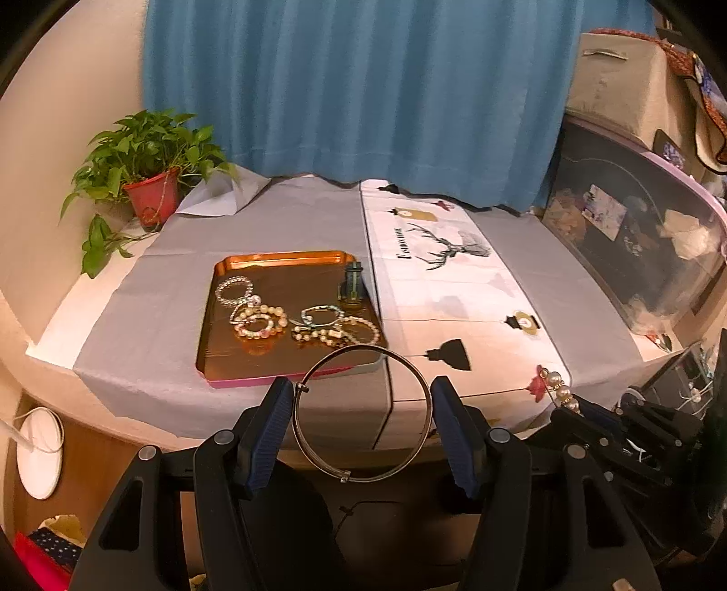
How far does the orange tray at (282,260) lie from the point of view of this shot?
Options: 486 millimeters | 299 millimeters
Answer: 486 millimeters
At what distance from the camera does the white runner at (455,291) appear?
Options: 959 millimeters | 486 millimeters
Answer: 486 millimeters
What's the 3D distance the orange tray at (282,260) to the white runner at (455,291)?
Options: 83 millimeters | 129 millimeters | 202 millimeters | 316 millimeters
Answer: 316 millimeters
In this picture, how far from the camera is the potted plant at (150,196)?
Options: 842 millimeters | 1524 millimeters | 465 millimeters
Answer: 465 millimeters
Is the blue curtain at (355,91) or pixel (191,270) the nearer one?
Options: the blue curtain at (355,91) | pixel (191,270)
Answer: pixel (191,270)
Can you see whether pixel (221,116) or pixel (554,318) is farther from the camera?
Options: pixel (554,318) | pixel (221,116)
Answer: pixel (221,116)
Looking at this photo, what's the depth of pixel (475,473)?
Options: 101 millimeters | 63 millimeters
Answer: 63 millimeters
